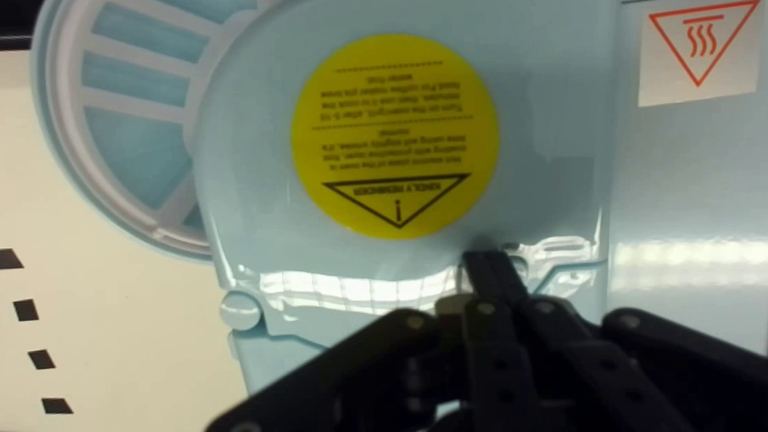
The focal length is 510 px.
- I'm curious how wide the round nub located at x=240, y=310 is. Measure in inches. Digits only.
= 0.6
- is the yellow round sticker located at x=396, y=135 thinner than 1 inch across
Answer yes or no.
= no
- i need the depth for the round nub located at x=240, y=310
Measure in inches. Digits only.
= 7.7
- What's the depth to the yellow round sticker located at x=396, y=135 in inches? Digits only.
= 6.6
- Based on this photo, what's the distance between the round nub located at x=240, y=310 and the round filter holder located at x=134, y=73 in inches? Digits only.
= 3.8
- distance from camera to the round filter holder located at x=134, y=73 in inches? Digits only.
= 7.5
